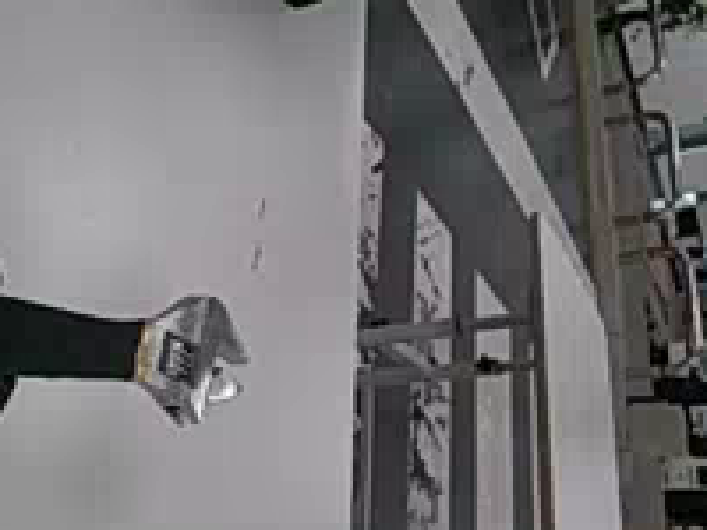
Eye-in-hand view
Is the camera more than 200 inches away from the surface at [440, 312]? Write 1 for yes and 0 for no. 0
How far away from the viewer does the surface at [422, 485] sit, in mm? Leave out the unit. 2685
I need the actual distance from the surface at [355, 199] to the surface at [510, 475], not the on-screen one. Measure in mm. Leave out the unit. 3348
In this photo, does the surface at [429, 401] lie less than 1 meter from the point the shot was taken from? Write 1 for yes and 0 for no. 0
